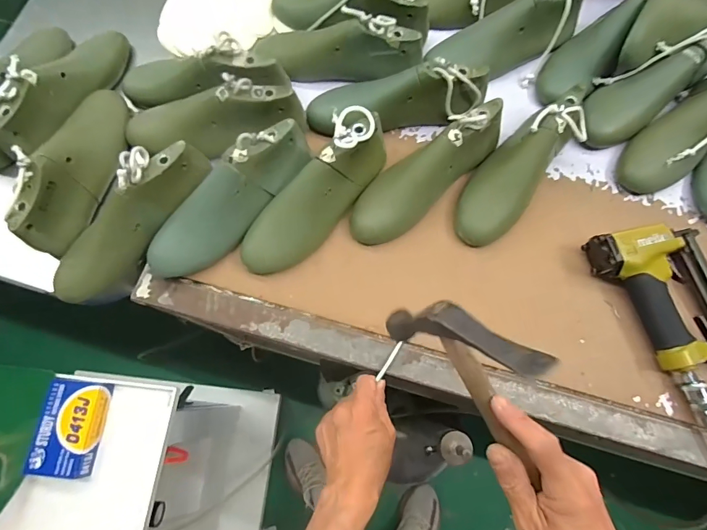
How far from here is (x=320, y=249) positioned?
0.52 metres

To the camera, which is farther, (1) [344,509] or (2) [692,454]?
(2) [692,454]

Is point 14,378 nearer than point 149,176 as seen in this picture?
No

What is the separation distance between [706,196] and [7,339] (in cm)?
177.9

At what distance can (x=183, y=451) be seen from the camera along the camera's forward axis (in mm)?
800

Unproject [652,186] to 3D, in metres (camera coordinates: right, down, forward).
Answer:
(0.397, -0.104, 0.522)

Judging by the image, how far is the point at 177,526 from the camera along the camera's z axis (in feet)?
2.53

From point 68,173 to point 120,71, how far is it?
8.32 inches

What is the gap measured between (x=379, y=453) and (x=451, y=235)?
27.8cm

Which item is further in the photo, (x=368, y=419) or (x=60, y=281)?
(x=60, y=281)

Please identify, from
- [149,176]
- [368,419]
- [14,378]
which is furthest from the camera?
[14,378]

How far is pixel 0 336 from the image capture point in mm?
1252

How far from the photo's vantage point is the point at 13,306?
4.174 ft

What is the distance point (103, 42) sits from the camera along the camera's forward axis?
1.910 ft

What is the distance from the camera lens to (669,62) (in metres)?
0.52

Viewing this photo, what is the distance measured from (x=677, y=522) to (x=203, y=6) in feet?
5.12

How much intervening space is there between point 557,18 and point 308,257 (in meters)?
0.47

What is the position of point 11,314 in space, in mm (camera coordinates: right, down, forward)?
(-1113, 160, 1279)

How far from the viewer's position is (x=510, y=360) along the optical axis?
22.9 centimetres

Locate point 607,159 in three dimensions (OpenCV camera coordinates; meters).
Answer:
(0.352, -0.147, 0.545)

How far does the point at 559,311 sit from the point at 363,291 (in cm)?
24.4

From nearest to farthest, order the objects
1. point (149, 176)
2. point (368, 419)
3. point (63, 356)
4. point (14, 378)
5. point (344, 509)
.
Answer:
1. point (344, 509)
2. point (368, 419)
3. point (149, 176)
4. point (14, 378)
5. point (63, 356)

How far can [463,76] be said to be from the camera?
50.7 cm
